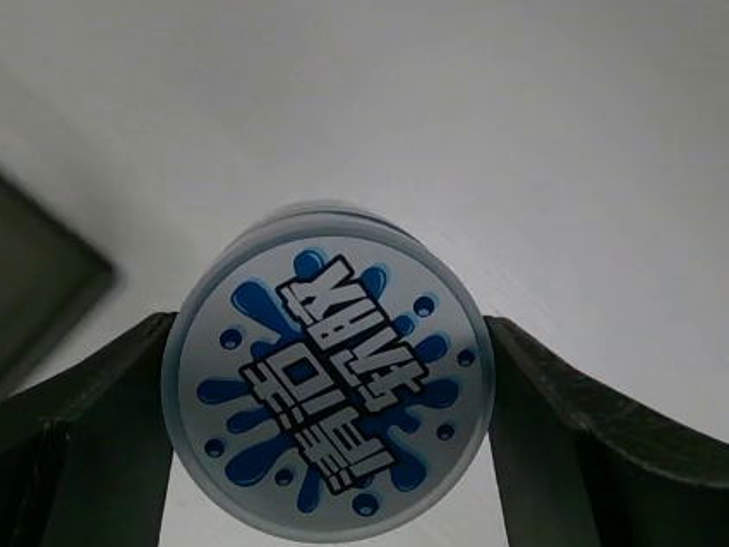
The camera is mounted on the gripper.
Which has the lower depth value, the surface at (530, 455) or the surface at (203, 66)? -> surface at (530, 455)
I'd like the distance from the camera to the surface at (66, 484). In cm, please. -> 8.4
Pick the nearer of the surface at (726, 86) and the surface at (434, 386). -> surface at (434, 386)
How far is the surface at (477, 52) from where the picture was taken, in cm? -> 37.2
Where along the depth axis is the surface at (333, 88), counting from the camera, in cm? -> 35.1
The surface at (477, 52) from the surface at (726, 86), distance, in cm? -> 17.0
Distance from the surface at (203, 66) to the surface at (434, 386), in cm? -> 25.9
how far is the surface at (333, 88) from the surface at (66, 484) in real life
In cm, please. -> 29.5
